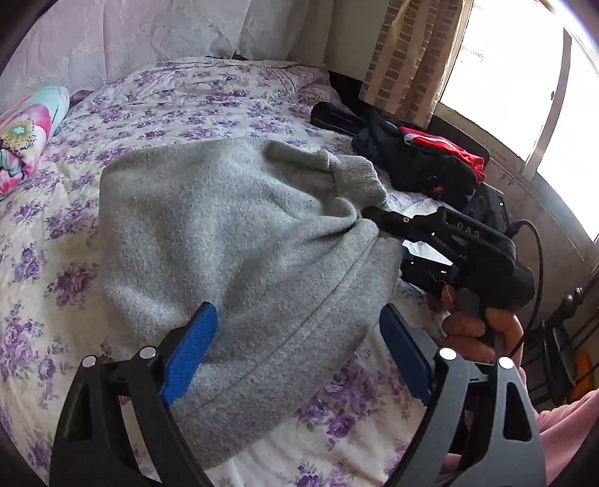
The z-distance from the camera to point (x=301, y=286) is 4.9 inches.
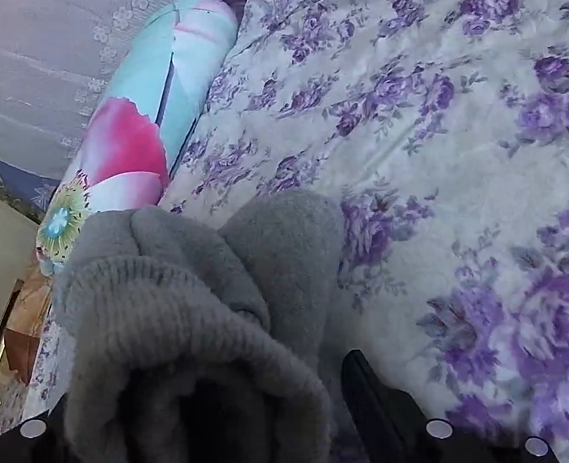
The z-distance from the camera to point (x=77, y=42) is 20.7 inches.
